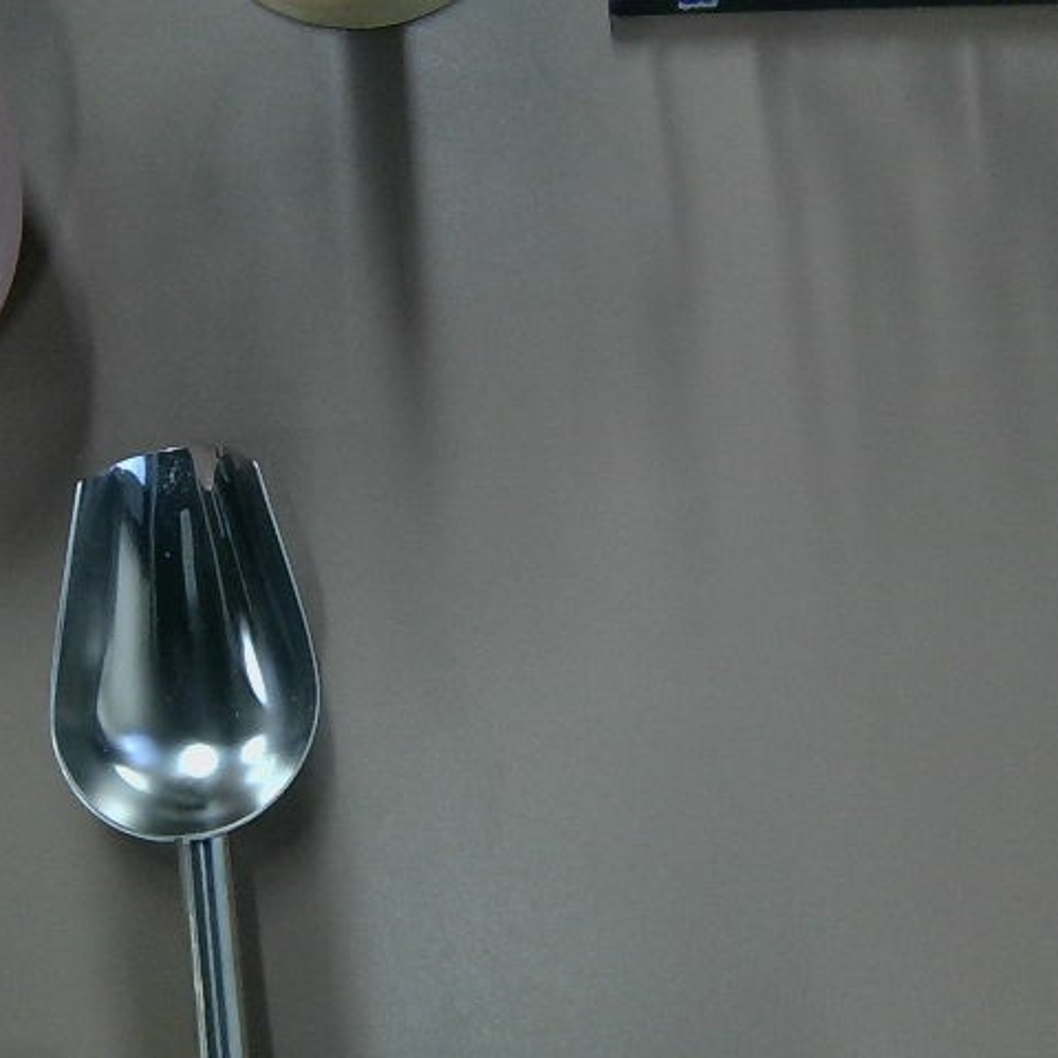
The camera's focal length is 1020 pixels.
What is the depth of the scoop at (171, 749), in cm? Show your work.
Real span: about 8.9 cm
Endpoints: (54, 742), (302, 758)
Span in pixels = sqrt((302 - 54)^2 + (758 - 742)^2) = 249 px
Depth = focal length * real span / span in pixels = 1020 * 8.9 / 249 = 36.5 cm
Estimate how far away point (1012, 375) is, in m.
0.408
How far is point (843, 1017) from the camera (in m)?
0.401
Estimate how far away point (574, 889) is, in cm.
40.3
